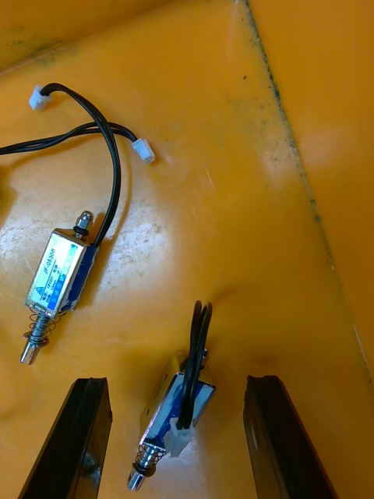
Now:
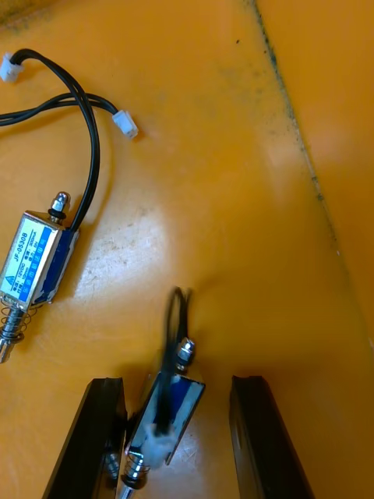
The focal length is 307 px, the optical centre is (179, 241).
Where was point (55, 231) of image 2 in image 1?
[81, 248]
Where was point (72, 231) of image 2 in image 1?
[94, 246]
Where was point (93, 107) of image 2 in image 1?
[115, 135]
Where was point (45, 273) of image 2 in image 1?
[71, 284]
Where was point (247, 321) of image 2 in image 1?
[250, 328]
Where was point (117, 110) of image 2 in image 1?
[136, 138]
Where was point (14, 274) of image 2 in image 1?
[43, 285]
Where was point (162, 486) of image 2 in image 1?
[172, 477]
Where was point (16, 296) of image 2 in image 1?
[45, 305]
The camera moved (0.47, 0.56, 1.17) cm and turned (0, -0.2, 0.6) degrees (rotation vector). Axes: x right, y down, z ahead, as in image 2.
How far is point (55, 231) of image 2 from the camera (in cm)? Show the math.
In image 1: (81, 248)
Lens distortion: small
Corrected for the turn = (81, 248) rotated by (0, 0.2, -0.6) degrees = (82, 249)
Shift in x = 82 - 55 = 27 px
Pixels from centre = 82 - 179 = -97 px
Depth = (focal length * move right - pixels from centre * move ahead) / shift = (307 * 0.47 - (-97) * 1.17) / 27 = (144.29 - (-113.49)) / 27 = 257.78 / 27 = 9.5 cm
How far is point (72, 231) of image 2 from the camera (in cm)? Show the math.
In image 1: (94, 246)
Lens distortion: small
Corrected for the turn = (94, 246) rotated by (0, 0.2, -0.6) degrees = (95, 247)
Shift in x = 95 - 72 = 23 px
Pixels from centre = 95 - 179 = -84 px
Depth = (focal length * move right - pixels from centre * move ahead) / shift = (307 * 0.47 - (-84) * 1.17) / 23 = (144.29 - (-98.28)) / 23 = 242.57 / 23 = 10.5 cm
